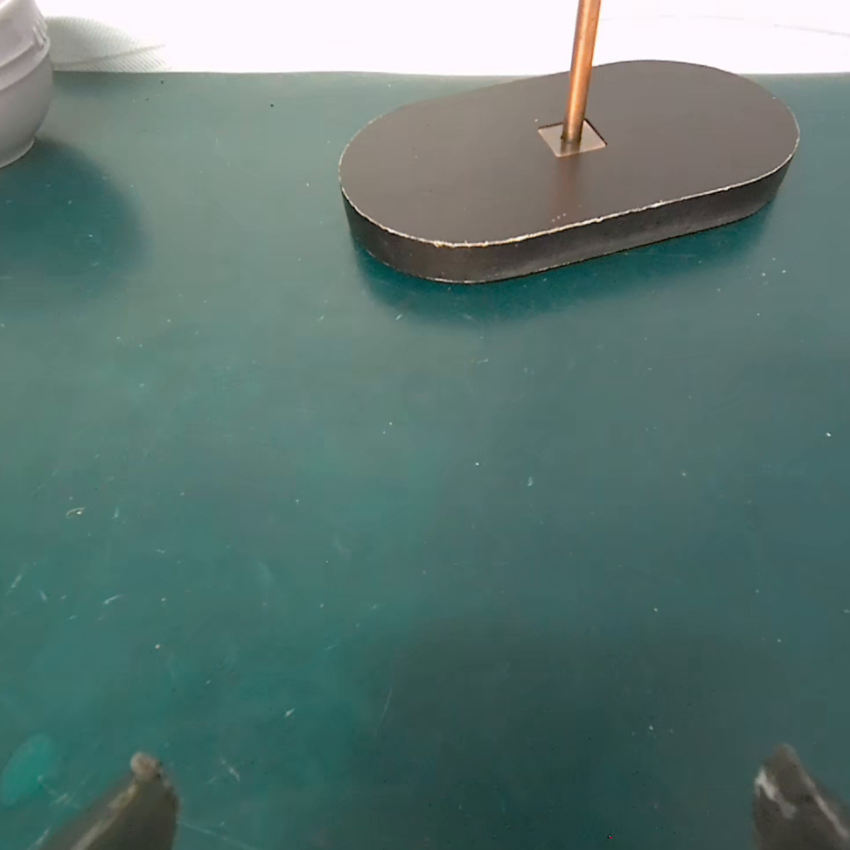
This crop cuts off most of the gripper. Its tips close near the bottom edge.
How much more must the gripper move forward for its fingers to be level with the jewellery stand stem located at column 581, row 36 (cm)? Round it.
The jewellery stand stem located at column 581, row 36: 23 cm.
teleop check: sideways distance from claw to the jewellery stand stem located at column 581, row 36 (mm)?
My estimate is 45 mm to the right.
